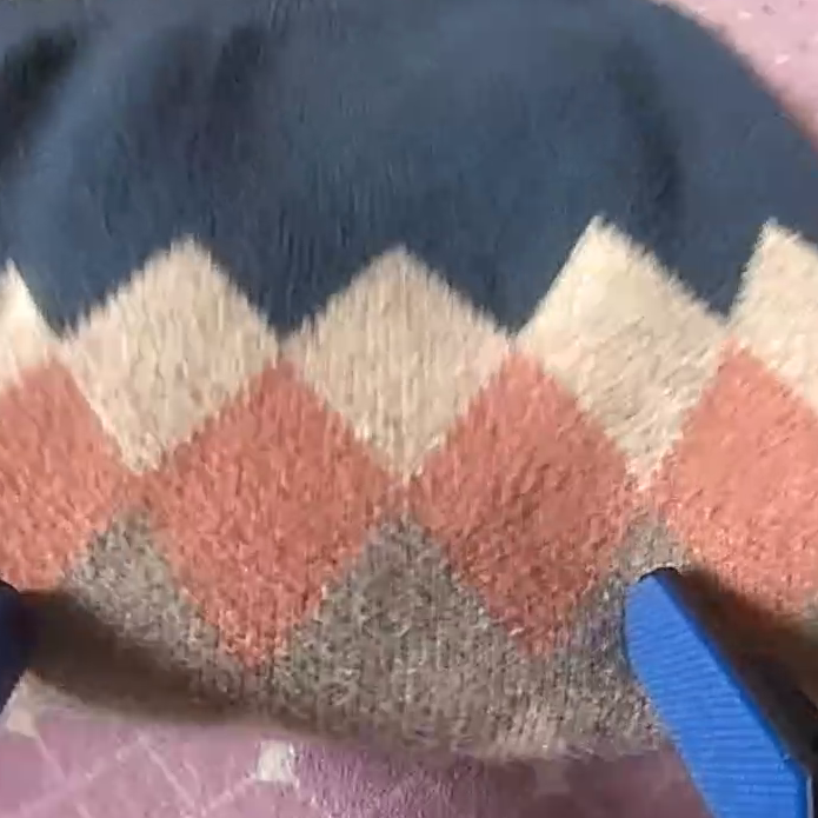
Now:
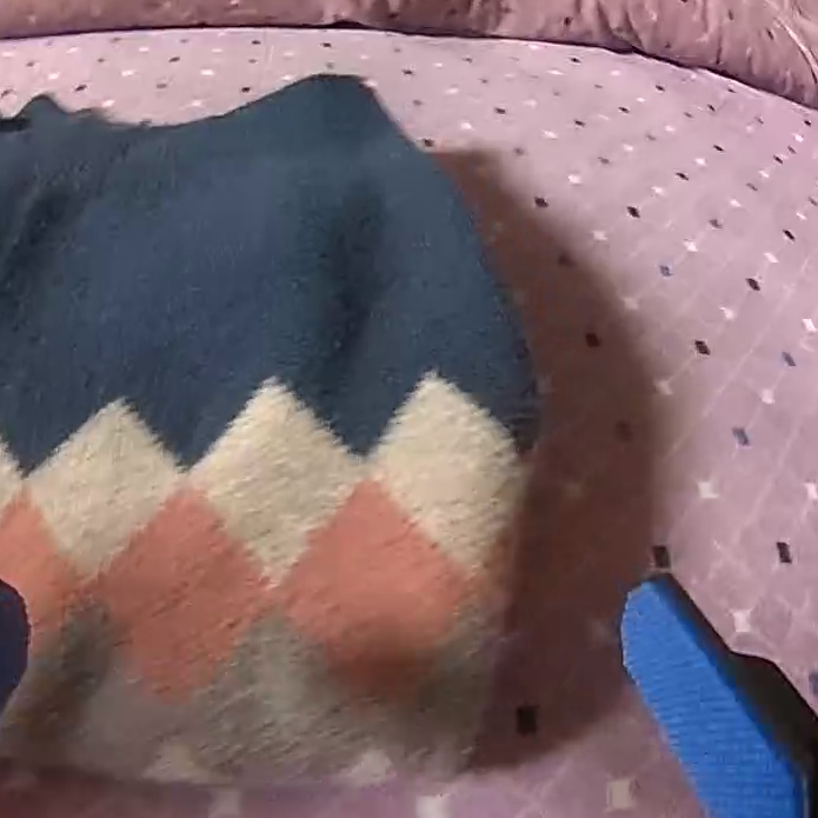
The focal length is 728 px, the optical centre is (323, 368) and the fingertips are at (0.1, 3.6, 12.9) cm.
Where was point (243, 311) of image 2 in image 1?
[524, 150]
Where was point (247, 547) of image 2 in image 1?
[609, 434]
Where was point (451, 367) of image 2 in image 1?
[788, 216]
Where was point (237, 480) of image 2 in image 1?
[582, 345]
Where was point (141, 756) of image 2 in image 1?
[491, 724]
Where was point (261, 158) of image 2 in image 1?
[483, 0]
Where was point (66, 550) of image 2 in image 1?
[362, 441]
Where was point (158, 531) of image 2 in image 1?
[488, 414]
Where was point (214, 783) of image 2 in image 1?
[566, 756]
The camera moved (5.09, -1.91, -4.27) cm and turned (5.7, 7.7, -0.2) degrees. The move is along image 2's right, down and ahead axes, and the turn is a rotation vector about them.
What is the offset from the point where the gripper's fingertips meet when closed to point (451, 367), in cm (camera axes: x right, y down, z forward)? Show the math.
Same point in image 1: (788, 216)
Lens distortion: too large to triangulate
Depth by eye: about 19.3 cm
Right of the camera = (x - centre x) * depth / focal length = (451 - 323) * 19.3 / 728 = 3.4 cm
Down from the camera = (y - centre y) * depth / focal length = (367 - 368) * 19.3 / 728 = 0.0 cm
Offset = (right, down, depth) - fingertips = (3.4, 0.0, 19.3) - (0.1, 3.6, 12.9) = (3.3, -3.6, 6.4) cm
Between the fingers? no
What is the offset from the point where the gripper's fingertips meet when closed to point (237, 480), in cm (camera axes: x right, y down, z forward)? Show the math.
Same point in image 1: (582, 345)
Lens distortion: small
Corrected for the turn = (582, 345) rotated by (-5.7, -7.7, 0.2) degrees = (476, 418)
Shift in x = 476 - 237 = 239 px
Pixels from centre = 476 - 323 = 153 px
Depth = (focal length * move right - pixels from centre * move ahead) / shift = (728 * 5.09 - 153 * (-4.27)) / 239 = (3705.52 - (-653.31)) / 239 = 4358.83 / 239 = 18.2 cm
Right of the camera = (x - centre x) * depth / focal length = (237 - 323) * 18.2 / 728 = -2.1 cm
Down from the camera = (y - centre y) * depth / focal length = (480 - 368) * 18.2 / 728 = 2.8 cm
Offset = (right, down, depth) - fingertips = (-2.1, 2.8, 18.2) - (0.1, 3.6, 12.9) = (-2.2, -0.8, 5.3) cm
Between the fingers? no
